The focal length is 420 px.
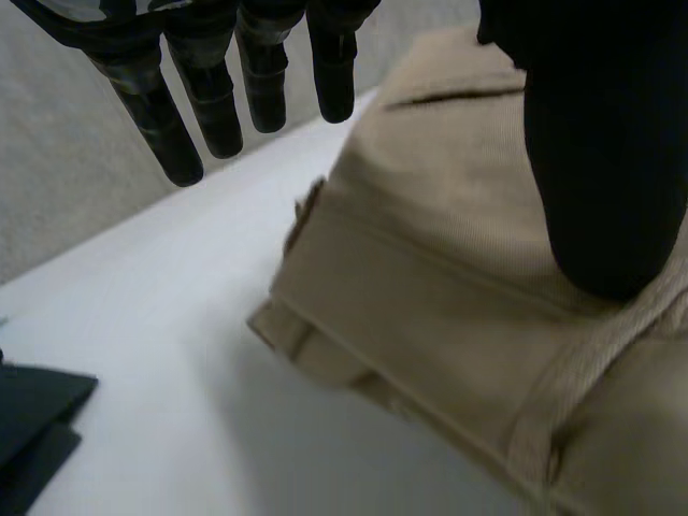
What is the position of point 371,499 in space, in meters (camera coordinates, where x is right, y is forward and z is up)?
(0.008, 0.125, -0.071)

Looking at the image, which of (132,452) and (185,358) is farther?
(185,358)

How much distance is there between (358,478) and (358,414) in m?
0.03

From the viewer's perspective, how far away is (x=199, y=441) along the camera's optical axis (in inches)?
6.59

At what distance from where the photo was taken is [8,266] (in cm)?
50.0

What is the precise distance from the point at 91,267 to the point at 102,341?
0.610 feet

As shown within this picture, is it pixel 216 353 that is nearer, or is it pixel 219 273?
pixel 216 353

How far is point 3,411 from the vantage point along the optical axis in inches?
7.30

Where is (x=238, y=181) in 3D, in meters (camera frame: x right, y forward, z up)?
(-0.126, 0.498, 0.095)

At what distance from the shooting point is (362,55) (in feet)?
2.27

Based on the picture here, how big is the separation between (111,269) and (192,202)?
13.4 cm

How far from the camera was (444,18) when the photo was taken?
2.506ft

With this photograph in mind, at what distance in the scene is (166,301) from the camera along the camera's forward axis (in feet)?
0.93

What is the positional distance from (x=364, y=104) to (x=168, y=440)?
0.56 metres

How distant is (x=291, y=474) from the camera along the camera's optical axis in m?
0.14

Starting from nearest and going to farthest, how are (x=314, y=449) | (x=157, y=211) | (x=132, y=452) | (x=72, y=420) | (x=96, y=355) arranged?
(x=314, y=449)
(x=132, y=452)
(x=72, y=420)
(x=96, y=355)
(x=157, y=211)

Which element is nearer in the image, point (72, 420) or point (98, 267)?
point (72, 420)

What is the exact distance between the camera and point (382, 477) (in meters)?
0.13

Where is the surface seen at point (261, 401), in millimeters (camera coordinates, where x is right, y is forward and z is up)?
(-35, 175, -58)

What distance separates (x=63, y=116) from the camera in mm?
495

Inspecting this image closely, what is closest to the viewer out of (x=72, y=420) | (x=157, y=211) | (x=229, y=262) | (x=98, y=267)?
(x=72, y=420)

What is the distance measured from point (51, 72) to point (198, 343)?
44.5 cm

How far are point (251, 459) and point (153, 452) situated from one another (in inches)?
1.91
